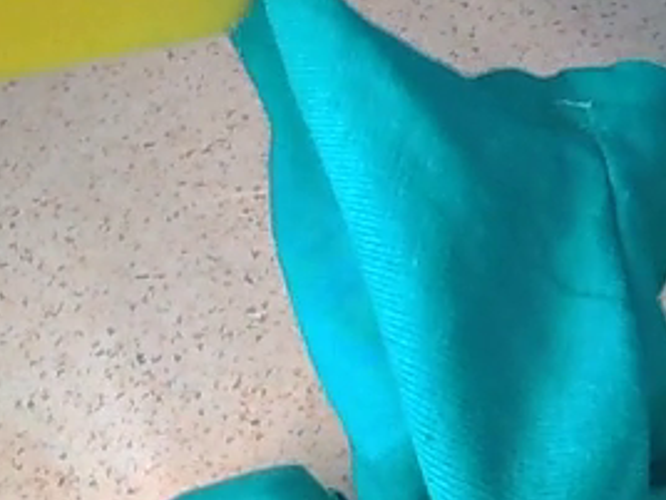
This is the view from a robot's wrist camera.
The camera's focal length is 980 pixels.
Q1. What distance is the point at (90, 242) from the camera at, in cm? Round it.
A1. 48 cm

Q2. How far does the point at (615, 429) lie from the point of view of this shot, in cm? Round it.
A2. 8 cm

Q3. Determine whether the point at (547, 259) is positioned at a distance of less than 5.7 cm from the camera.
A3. Nope

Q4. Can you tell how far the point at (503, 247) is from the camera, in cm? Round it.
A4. 9 cm

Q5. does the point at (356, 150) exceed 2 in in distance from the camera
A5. Yep

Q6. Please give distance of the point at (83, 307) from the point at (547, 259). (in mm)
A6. 391 mm

